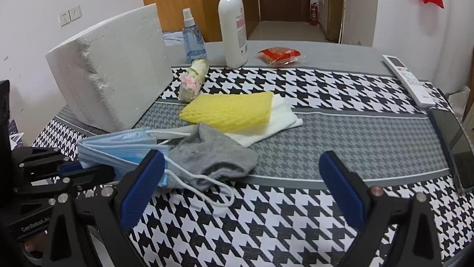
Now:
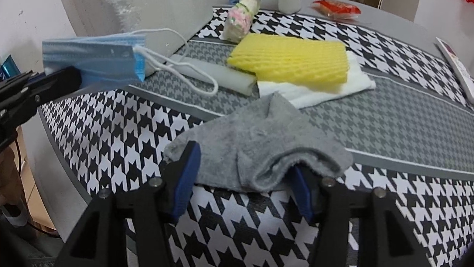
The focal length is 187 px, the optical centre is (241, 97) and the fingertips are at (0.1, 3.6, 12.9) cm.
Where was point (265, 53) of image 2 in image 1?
[206, 108]
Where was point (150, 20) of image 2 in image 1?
[121, 92]
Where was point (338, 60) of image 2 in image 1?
[261, 106]
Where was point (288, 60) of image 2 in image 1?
[222, 112]
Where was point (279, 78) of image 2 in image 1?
[215, 126]
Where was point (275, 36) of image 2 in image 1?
[217, 94]
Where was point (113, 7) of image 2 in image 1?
[94, 84]
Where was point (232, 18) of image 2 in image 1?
[184, 83]
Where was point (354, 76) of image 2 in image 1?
[280, 117]
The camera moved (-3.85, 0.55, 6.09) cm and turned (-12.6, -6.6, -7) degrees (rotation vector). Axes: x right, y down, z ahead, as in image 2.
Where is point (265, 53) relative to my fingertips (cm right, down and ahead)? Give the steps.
Same point in image 1: (206, 108)
Lens distortion: small
Corrected for the turn = (206, 108) rotated by (12.6, 6.6, 7) degrees = (229, 64)
Parallax in x = 229 - 265 = -36 px
Pixels from centre = 229 - 241 = -12 px
Depth = (focal length * move right - pixels from centre * move ahead) / parallax = (187 * (-3.85) - (-12) * 6.09) / (-36) = (-719.95 - (-73.08)) / (-36) = -646.87 / (-36) = 18.0 cm
Right of the camera = (x - centre x) * depth / focal length = (265 - 241) * 18.0 / 187 = 2.3 cm
Down from the camera = (y - centre y) * depth / focal length = (53 - 97) * 18.0 / 187 = -4.2 cm
Offset = (right, down, depth) - fingertips = (2.3, -4.2, 18.0) - (0.1, 3.6, 12.9) = (2.2, -7.8, 5.1) cm
Would the fingertips close on that exact spot? no
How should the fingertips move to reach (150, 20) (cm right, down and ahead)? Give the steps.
Same point in image 1: (121, 92)
Lens distortion: too large to triangulate
Estimated depth ~ 17.5 cm
Right of the camera ~ -10.0 cm
Down from the camera ~ -8.4 cm
Offset = (right, down, depth) - fingertips = (-10.0, -8.4, 17.5) - (0.1, 3.6, 12.9) = (-10.1, -12.0, 4.6) cm
Would the fingertips close on that exact spot? no
